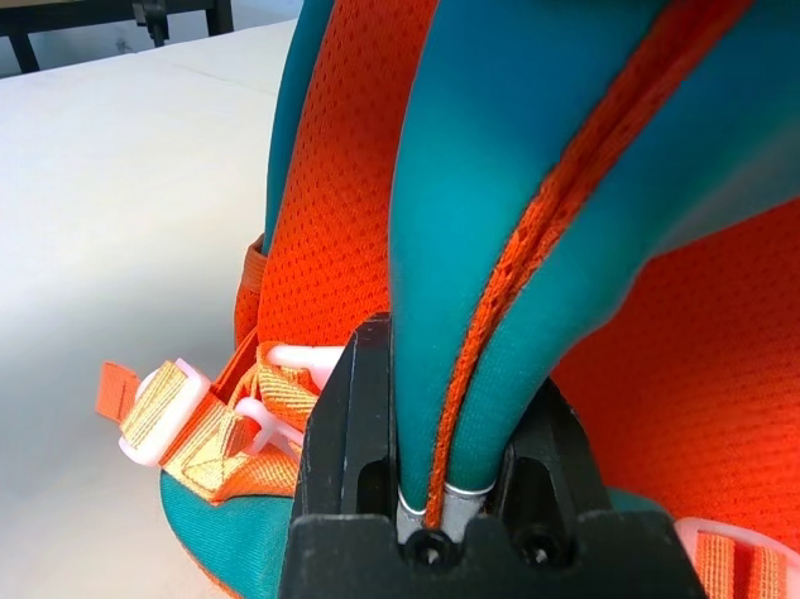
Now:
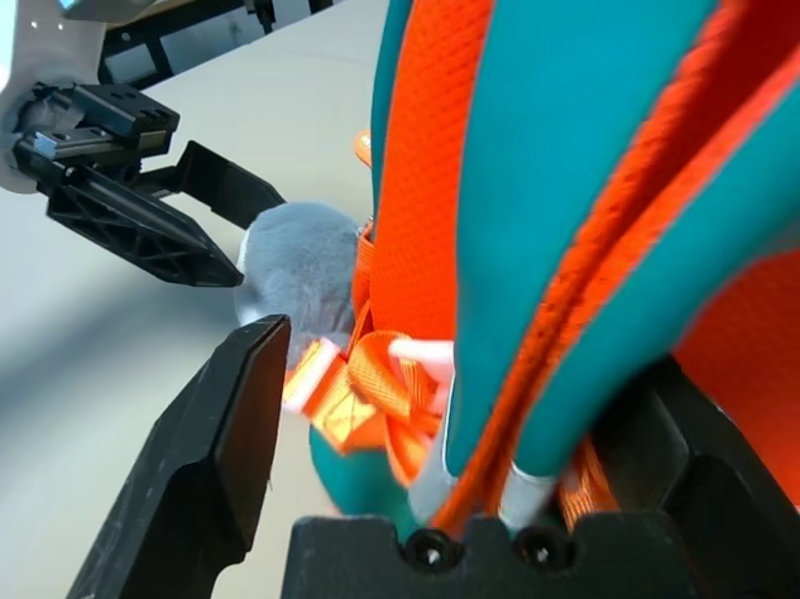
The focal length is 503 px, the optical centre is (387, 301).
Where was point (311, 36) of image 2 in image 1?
[209, 57]
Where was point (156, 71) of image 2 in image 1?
[20, 70]
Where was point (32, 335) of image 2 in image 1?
out of view
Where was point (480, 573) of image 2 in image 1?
on the gripper
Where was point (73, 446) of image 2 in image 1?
out of view
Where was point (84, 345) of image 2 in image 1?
out of view
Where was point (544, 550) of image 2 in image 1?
on the gripper
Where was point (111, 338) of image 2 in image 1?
out of view
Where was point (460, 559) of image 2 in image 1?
on the gripper
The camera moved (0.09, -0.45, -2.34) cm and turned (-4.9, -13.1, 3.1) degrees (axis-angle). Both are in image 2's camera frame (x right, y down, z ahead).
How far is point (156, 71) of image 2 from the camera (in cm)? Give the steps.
Same point in image 1: (20, 70)
Lens distortion: small
Corrected for the turn = (20, 70) rotated by (4.9, 13.1, -3.1) degrees = (152, 65)
Parallax in y = 65 - 71 = -6 px, too small to triangulate
Depth by eye ≈ 148.2 cm
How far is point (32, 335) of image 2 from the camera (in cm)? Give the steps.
Same point in image 1: out of view, so can't triangulate
Depth by eye ≈ 34.0 cm
